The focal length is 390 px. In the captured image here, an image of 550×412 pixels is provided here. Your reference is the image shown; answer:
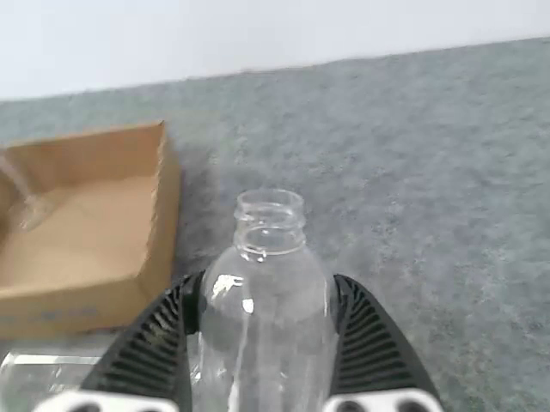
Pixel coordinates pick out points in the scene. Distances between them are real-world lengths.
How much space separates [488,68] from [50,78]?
1.689 ft

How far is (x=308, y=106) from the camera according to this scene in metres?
0.40

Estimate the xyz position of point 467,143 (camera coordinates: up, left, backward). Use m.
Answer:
(0.053, -0.153, -0.323)

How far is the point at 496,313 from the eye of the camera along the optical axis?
0.737ft

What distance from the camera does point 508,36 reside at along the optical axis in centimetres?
46.4

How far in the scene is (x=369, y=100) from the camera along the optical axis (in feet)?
1.28

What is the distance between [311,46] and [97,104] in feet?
0.89

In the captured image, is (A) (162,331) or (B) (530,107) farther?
(B) (530,107)

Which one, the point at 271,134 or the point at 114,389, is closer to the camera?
the point at 114,389

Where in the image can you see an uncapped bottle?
(268, 258)

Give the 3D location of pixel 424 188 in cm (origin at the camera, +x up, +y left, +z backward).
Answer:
(1.4, -10.6, -29.0)

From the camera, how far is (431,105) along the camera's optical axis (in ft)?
1.22

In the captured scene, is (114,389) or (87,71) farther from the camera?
(87,71)

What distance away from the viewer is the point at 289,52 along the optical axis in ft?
1.57

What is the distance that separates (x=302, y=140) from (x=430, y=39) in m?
0.24

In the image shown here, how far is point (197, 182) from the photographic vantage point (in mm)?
341

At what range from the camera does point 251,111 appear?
40.8cm

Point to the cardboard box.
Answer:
[82,300]

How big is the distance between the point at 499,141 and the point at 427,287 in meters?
0.16
